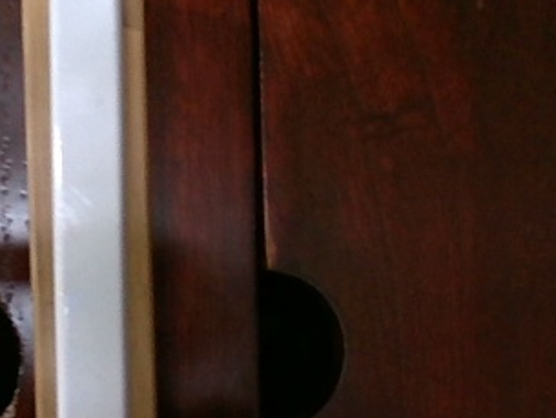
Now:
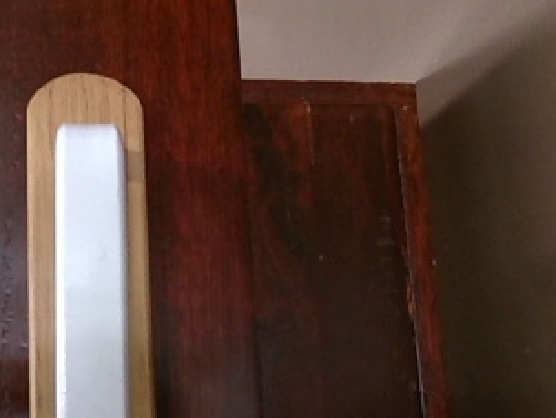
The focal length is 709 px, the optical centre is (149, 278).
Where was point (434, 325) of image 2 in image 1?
out of view
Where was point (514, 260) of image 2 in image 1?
out of view
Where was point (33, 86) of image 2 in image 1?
moved
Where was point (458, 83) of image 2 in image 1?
out of view
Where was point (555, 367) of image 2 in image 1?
out of view
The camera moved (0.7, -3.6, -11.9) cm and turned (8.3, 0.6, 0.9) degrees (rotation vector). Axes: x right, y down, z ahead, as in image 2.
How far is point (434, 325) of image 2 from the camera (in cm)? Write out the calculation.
Match in image 1: out of view, so can't triangulate
Depth by eye ≈ 30.4 cm
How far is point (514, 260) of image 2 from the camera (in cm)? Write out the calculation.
Match in image 1: out of view, so can't triangulate
Depth by eye ≈ 24.5 cm
